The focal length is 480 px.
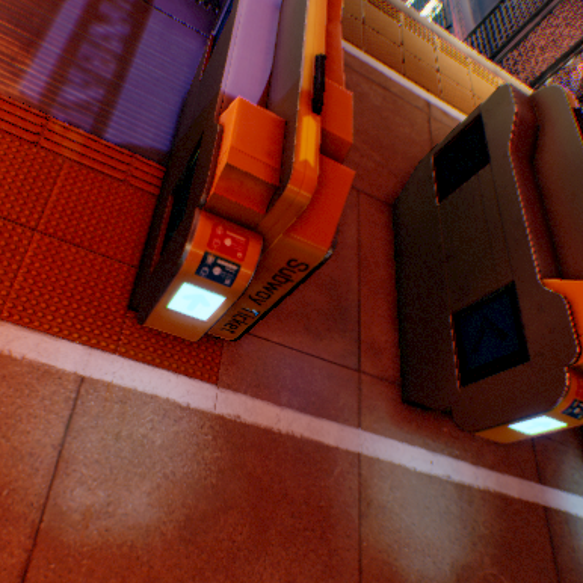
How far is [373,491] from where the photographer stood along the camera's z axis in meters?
2.59

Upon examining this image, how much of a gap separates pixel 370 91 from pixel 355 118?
529mm

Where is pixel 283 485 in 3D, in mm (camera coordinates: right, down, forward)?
(-47, 960, 2315)

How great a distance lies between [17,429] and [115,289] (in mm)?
809

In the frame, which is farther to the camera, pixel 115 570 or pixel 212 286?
pixel 115 570

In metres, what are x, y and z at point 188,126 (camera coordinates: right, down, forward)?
(-0.55, -0.85, 2.56)

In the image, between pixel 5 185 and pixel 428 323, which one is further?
pixel 428 323

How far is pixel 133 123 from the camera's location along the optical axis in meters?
2.92

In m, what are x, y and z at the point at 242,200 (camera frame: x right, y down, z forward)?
(-0.16, -0.28, 1.52)

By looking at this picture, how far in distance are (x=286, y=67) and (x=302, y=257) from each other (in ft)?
2.61

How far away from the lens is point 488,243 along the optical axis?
290 centimetres

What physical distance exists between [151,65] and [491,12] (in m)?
8.23

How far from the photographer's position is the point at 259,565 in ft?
6.76

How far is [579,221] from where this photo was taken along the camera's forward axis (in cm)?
271

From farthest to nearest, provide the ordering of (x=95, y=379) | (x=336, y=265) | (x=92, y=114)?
(x=336, y=265) > (x=92, y=114) > (x=95, y=379)

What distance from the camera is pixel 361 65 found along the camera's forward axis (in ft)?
15.7

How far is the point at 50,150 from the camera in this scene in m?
2.50

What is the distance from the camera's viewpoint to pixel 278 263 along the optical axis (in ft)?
5.72

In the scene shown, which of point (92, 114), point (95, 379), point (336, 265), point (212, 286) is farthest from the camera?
point (336, 265)

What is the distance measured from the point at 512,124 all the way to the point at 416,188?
77 centimetres

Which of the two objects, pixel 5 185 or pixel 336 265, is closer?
pixel 5 185

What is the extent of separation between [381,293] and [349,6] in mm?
3392

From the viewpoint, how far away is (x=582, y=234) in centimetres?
266
